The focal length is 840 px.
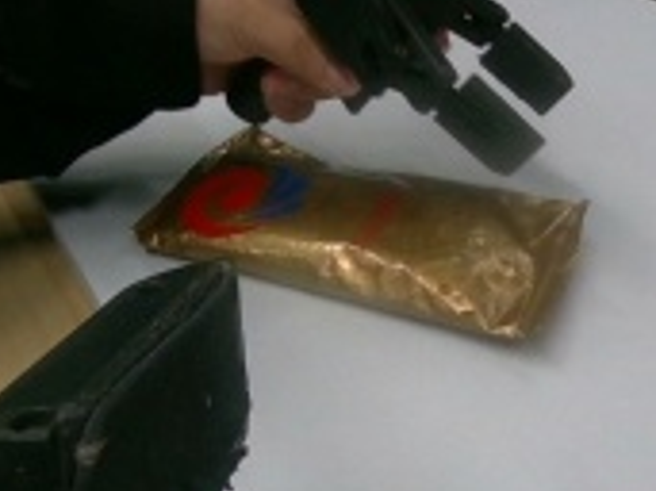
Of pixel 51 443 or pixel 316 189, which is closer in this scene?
pixel 51 443

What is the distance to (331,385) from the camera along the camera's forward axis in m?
0.333

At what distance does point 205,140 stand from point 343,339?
0.645ft

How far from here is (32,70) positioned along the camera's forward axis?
375 millimetres

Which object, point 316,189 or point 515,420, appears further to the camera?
point 316,189

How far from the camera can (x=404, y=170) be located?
46.7 cm

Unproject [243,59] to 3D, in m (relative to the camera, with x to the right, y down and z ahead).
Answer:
(-0.035, -0.081, 0.382)

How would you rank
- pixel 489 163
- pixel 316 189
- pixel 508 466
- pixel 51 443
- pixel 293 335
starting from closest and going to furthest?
pixel 51 443 → pixel 508 466 → pixel 489 163 → pixel 293 335 → pixel 316 189

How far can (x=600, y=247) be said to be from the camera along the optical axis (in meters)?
0.393

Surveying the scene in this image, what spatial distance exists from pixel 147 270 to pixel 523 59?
0.649 feet

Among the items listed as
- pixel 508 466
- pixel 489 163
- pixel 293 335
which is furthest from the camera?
pixel 293 335

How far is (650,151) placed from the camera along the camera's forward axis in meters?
0.467

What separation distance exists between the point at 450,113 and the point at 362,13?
49 mm

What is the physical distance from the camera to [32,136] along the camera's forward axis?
39.9 cm

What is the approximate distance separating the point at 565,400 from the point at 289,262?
136 mm

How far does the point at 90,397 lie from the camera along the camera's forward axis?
0.069m

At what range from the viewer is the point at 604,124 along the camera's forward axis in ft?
1.627

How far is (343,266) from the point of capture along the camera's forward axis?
365 mm

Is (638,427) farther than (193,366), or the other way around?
(638,427)

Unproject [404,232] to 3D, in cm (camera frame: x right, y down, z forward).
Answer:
(3.5, -0.6, 37.0)

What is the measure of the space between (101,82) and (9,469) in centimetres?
33.7

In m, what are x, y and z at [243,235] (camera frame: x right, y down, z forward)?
(-0.036, -0.004, 0.389)

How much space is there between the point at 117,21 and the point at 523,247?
0.638 ft
